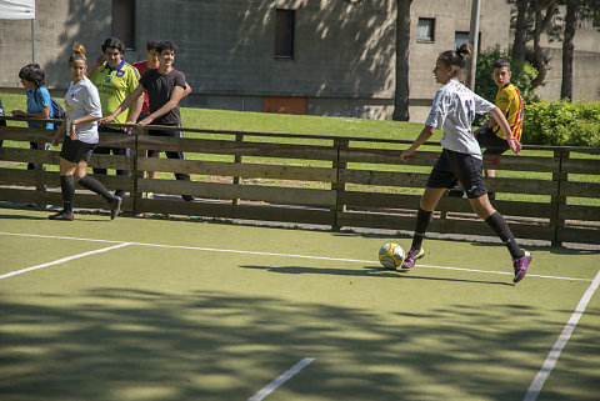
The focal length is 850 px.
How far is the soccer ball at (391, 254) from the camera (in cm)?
857.0
